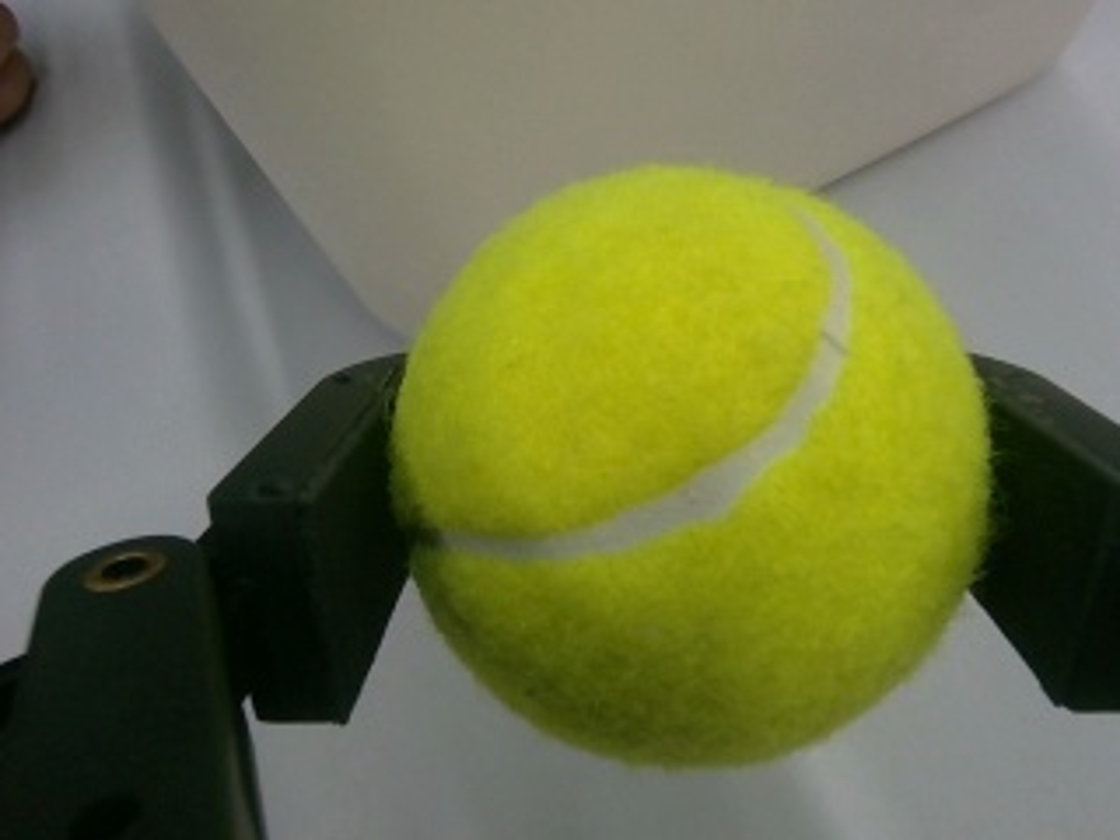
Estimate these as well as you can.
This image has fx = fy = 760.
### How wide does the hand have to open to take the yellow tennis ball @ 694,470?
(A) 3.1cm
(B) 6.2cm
B

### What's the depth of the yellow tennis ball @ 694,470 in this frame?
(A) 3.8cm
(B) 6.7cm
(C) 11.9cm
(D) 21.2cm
B

